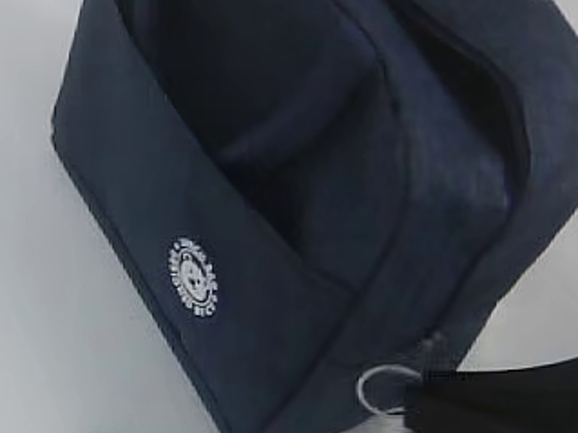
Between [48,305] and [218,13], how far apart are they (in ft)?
0.552

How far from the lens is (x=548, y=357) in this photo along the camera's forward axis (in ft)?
1.545

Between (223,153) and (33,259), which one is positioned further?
(33,259)

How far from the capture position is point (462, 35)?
28.9 centimetres

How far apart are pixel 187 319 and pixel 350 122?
0.144m

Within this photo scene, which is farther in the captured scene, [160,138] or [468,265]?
[160,138]

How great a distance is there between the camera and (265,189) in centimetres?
32.4

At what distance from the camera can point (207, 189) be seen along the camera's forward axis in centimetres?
34.6

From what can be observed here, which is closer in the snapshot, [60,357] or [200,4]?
[200,4]

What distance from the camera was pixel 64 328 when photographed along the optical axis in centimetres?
40.3

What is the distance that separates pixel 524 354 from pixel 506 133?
218 mm

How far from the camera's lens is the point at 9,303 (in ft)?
1.321

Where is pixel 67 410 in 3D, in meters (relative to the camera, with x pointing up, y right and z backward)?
(-0.084, -0.096, -0.380)

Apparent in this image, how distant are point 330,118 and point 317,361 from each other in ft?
0.317

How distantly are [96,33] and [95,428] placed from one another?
16.7cm

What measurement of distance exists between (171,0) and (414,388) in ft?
0.550

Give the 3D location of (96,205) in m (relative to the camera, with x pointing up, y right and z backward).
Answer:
(0.005, -0.091, -0.420)

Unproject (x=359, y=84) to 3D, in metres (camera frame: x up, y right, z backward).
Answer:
(0.041, 0.022, -0.282)

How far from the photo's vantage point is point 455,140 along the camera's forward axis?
275 mm

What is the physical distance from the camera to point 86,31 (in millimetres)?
371

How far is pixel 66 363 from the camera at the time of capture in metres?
0.393
